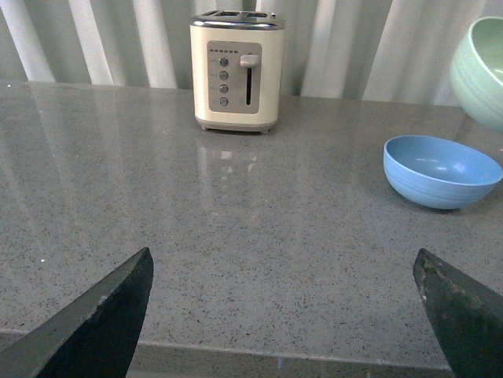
Q: Based on this wrist cam shot, is the blue bowl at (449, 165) left of where the TCP is now? Answer yes or no.
A: No
Q: if the hand moves 800mm straight ahead, does it still fall short of the blue bowl
Answer yes or no.
A: No
